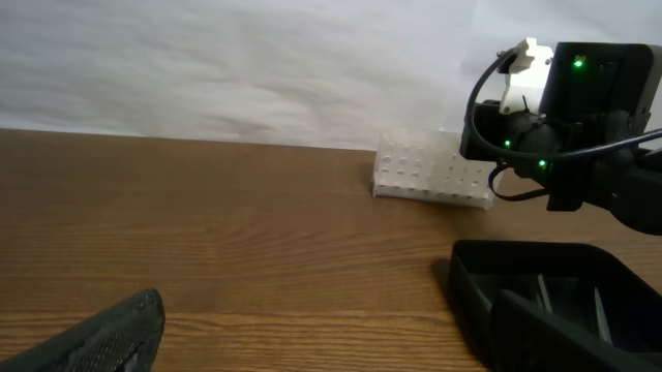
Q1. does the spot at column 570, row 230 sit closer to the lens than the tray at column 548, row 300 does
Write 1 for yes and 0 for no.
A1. 0

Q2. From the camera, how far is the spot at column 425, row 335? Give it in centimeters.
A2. 30.1 cm

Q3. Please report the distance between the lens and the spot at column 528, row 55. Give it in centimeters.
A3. 34.3 cm

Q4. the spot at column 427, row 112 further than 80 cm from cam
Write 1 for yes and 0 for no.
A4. 0

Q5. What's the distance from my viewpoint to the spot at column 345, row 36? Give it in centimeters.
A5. 54.5 cm

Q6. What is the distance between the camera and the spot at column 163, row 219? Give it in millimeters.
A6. 410 mm

